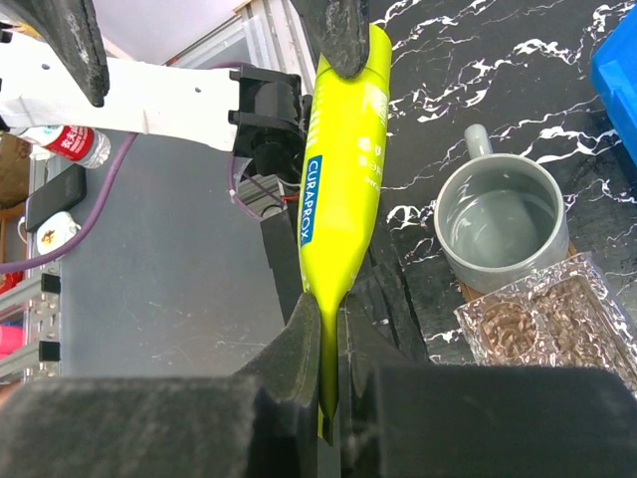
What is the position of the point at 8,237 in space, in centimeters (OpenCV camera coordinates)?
(-156.3, -0.7, 223.0)

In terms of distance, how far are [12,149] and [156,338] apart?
194.1cm

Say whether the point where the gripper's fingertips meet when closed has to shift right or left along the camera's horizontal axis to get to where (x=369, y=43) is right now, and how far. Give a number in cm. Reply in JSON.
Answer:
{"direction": "right", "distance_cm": 1.8}

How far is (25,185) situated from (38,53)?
212.6 cm

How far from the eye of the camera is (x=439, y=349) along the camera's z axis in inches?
16.03

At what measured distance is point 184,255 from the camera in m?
0.594

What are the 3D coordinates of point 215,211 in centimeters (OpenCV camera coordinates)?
(-13.8, -3.7, 59.0)

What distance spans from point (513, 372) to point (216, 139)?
0.412 m

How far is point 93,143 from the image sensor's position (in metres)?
0.715

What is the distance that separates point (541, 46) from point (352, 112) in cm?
40.2

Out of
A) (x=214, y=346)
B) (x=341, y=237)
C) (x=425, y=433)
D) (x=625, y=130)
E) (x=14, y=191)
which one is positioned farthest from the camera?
(x=14, y=191)

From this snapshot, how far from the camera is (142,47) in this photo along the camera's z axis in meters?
0.707

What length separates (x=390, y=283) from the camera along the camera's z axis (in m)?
0.447

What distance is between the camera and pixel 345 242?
0.133 m

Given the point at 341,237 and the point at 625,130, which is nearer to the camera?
the point at 341,237

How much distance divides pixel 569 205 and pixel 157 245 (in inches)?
20.43

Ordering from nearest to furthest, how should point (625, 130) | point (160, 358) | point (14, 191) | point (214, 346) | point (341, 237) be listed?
point (341, 237) → point (625, 130) → point (214, 346) → point (160, 358) → point (14, 191)

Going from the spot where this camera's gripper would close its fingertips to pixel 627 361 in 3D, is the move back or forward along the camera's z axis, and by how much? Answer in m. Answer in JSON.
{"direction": "forward", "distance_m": 0.103}

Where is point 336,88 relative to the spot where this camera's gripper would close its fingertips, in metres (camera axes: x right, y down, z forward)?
(0.008, -0.072, 0.003)

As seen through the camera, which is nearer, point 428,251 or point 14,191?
point 428,251

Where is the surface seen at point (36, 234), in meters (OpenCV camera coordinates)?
(-0.491, -0.008, 0.769)

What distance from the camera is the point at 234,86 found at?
0.410 meters

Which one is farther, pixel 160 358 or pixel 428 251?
pixel 160 358

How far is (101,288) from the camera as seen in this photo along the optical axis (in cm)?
65.4

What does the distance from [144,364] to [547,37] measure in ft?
2.020

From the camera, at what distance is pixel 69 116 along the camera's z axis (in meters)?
0.378

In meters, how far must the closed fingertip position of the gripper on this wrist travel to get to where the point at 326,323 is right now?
0.030
